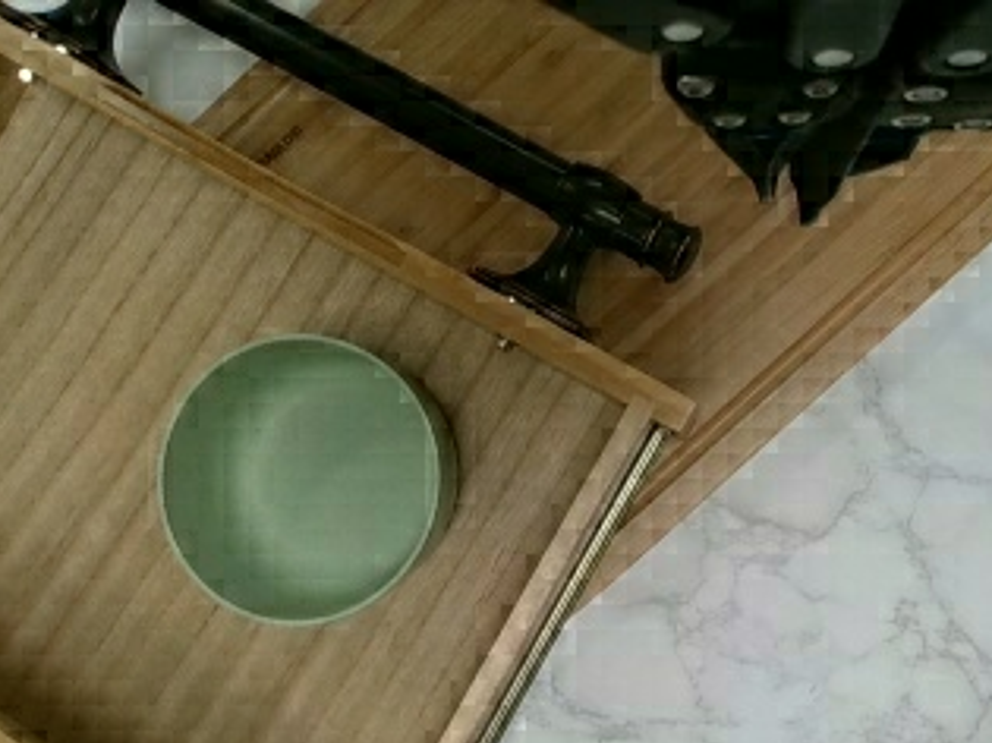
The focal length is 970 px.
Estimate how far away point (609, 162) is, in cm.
45.1
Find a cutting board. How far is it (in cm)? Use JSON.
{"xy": [741, 284], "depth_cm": 44.0}
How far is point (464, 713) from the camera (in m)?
0.333
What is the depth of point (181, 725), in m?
0.435
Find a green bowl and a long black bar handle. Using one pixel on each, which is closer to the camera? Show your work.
Green bowl: at (303, 476), depth ≈ 43.0 cm
Long black bar handle: at (442, 121), depth ≈ 38.1 cm
Comparison: 38.1 < 43.0
Closer: long black bar handle
